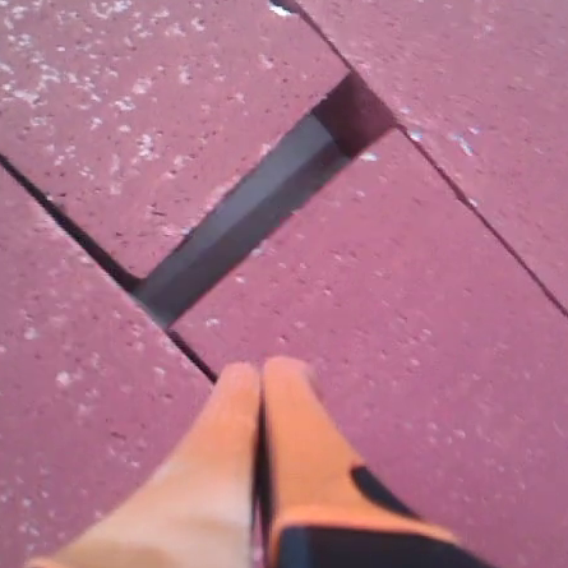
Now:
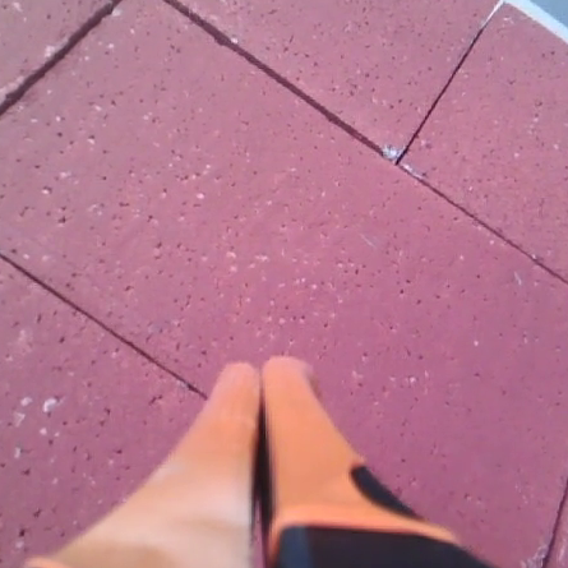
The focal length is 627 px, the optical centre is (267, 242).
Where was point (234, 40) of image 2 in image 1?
[474, 202]
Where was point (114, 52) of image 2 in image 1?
[362, 201]
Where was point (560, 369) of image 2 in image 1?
out of view
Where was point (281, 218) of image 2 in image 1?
[485, 397]
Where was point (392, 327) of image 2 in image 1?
[564, 523]
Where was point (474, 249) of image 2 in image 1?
out of view
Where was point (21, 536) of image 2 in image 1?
out of view
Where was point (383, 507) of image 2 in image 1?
on the gripper
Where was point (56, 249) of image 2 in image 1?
hidden
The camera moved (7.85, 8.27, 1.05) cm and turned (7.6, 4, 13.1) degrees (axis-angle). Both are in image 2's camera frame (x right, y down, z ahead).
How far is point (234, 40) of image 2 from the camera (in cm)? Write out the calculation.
Match in image 1: (474, 202)
Lens distortion: small
With the camera's turn undone = (474, 202) rotated by (-7.6, -4, -13.1) degrees = (421, 245)
Disparity in y = 245 - 40 = 205 px
Pixels from centre = 245 - 242 = 3 px
Depth = (focal length × move down - pixels from centre × move ahead) / disparity = (627 × 8.27 - 3 × 1.05) / 205 = (5185.29 - 3.15) / 205 = 5182.14 / 205 = 25.3 cm
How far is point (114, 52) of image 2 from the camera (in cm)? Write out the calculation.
Match in image 1: (362, 201)
Lens distortion: small
With the camera's turn undone = (362, 201) rotated by (-7.6, -4, -13.1) degrees = (316, 268)
Disparity in y = 268 - 52 = 216 px
Pixels from centre = 268 - 242 = 26 px
Depth = (focal length × move down - pixels from centre × move ahead) / disparity = (627 × 8.27 - 26 × 1.05) / 216 = (5185.29 - 27.3) / 216 = 5157.99 / 216 = 23.9 cm
